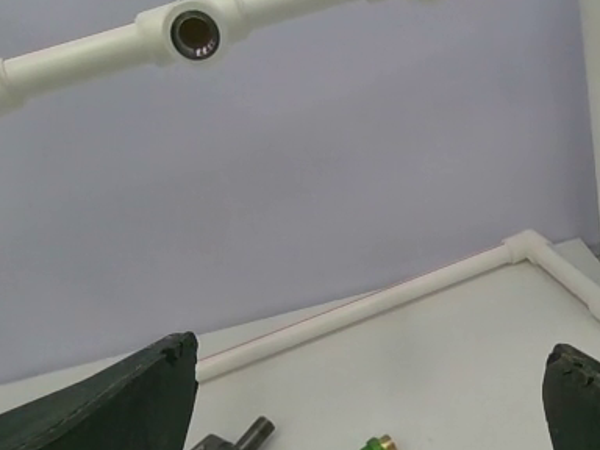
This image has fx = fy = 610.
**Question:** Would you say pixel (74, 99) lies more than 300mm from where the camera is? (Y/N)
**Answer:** Y.

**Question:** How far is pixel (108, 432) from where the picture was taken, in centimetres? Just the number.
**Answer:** 10.5

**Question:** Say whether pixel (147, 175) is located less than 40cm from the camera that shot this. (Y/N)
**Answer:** N.

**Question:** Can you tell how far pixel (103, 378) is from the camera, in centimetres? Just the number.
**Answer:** 11.8

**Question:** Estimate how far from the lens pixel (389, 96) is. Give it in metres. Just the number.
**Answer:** 0.679

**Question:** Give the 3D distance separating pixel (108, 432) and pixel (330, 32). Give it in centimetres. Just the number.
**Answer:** 60.0

